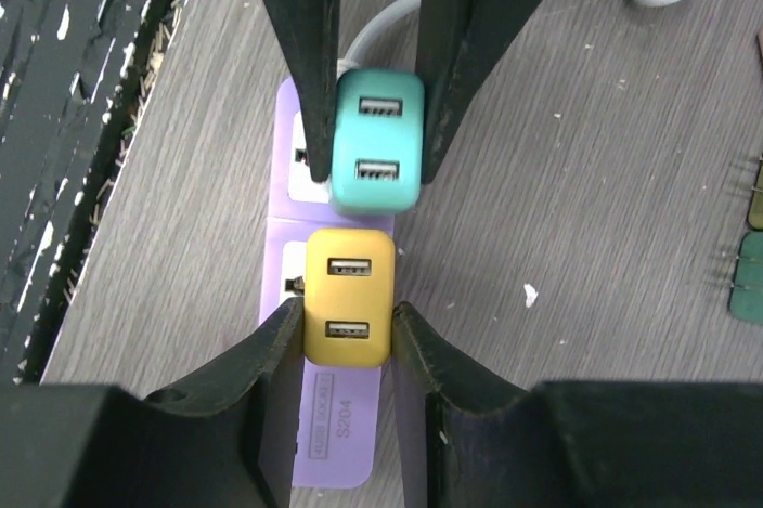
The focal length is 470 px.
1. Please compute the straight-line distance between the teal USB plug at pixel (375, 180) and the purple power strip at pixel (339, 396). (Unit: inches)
about 3.5 inches
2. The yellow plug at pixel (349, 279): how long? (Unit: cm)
about 3.9 centimeters
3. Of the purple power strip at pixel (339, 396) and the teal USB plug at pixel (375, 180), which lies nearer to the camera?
the teal USB plug
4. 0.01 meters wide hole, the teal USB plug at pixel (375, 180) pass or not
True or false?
false
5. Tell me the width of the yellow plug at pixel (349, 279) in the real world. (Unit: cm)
about 2.5 centimeters
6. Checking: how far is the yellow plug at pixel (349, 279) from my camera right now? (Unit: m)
about 0.133 meters
